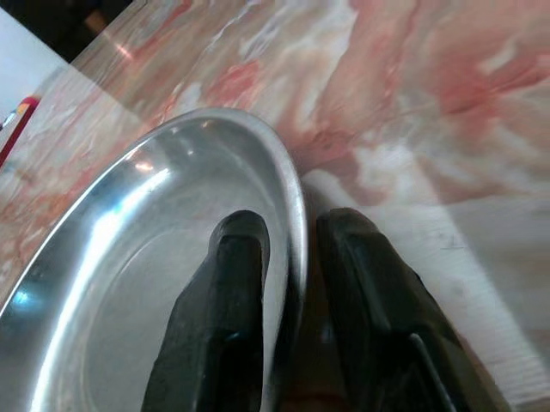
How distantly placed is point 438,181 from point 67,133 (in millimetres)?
483

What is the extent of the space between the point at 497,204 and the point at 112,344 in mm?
175

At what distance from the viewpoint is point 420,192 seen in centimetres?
11.7

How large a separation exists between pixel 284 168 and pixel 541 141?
0.079 meters

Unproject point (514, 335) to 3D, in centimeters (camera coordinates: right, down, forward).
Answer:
(5.8, 3.2, 8.3)

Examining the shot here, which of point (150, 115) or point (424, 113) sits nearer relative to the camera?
point (424, 113)

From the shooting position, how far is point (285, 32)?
0.786ft

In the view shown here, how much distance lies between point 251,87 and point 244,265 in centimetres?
17.8

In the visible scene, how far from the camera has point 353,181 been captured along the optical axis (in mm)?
136

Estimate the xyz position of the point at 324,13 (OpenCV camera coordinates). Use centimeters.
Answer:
(3.2, -12.2, 22.0)

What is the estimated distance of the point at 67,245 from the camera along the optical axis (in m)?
0.206

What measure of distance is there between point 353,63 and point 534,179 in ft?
0.350

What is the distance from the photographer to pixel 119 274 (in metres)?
0.195

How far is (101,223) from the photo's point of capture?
208mm

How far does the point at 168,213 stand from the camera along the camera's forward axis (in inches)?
7.54

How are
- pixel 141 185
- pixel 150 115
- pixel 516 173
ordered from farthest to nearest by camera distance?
1. pixel 150 115
2. pixel 141 185
3. pixel 516 173

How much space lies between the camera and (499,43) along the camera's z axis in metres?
0.130

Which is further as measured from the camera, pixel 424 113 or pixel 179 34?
pixel 179 34

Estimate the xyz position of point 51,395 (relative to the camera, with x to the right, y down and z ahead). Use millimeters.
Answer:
(-112, 96, 171)

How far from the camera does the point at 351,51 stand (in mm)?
181

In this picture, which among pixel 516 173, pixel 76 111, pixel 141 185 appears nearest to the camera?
pixel 516 173

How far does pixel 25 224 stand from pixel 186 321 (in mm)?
375

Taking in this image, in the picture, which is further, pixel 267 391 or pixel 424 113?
pixel 424 113
